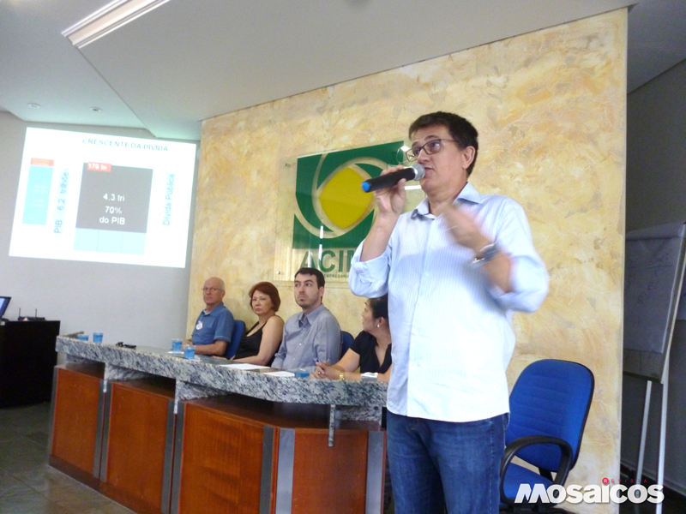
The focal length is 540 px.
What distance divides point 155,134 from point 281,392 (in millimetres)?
4682

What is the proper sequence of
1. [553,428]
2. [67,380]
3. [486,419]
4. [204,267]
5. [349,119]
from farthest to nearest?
[204,267] > [349,119] > [67,380] > [553,428] > [486,419]

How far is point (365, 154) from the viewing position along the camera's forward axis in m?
4.06

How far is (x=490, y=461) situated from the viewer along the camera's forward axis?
44.6 inches

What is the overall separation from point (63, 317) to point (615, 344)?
17.6ft

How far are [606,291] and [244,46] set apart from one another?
2.81 m

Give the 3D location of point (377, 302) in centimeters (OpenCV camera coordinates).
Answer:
(17, 23, 268)

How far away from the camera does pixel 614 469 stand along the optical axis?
2.86 m

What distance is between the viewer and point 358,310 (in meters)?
3.99

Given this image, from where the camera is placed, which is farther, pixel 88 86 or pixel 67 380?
pixel 88 86

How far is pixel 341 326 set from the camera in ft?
13.5

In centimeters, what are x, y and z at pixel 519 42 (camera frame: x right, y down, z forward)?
(111, -135, 341)

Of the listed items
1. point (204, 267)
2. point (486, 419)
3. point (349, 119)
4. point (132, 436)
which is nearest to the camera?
point (486, 419)

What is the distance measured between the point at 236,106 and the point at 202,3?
1717 millimetres

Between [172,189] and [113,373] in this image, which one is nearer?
[113,373]

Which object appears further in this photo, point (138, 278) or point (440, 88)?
point (138, 278)

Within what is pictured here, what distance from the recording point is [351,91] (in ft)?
13.9

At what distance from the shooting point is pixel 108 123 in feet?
19.5

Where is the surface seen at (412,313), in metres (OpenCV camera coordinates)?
(0.16, 0.13, 1.24)

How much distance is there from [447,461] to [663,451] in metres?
2.46

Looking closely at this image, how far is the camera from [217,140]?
5.23m

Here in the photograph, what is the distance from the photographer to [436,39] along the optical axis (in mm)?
3512

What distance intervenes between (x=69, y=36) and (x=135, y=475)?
3068mm
